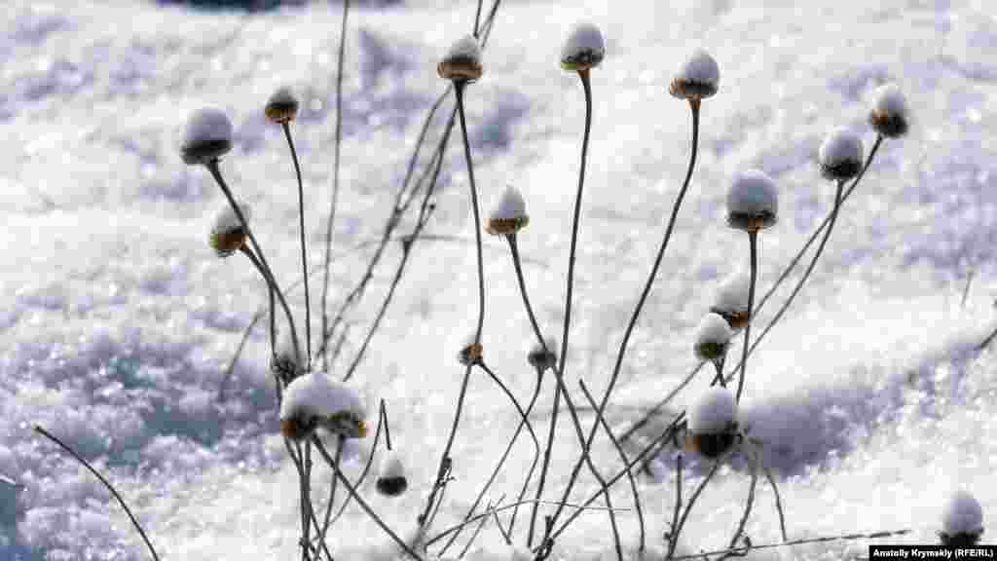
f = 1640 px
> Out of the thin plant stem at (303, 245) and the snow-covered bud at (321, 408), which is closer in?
The snow-covered bud.
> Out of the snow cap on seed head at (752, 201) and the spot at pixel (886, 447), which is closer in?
The snow cap on seed head at (752, 201).
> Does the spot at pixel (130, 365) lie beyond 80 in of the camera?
No.
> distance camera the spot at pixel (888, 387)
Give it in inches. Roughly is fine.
32 in.
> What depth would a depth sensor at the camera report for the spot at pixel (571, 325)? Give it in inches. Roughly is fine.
37 in.
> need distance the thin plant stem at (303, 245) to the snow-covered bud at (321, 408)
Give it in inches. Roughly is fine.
6 in.
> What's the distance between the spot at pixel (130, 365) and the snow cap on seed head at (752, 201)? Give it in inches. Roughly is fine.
14 in.
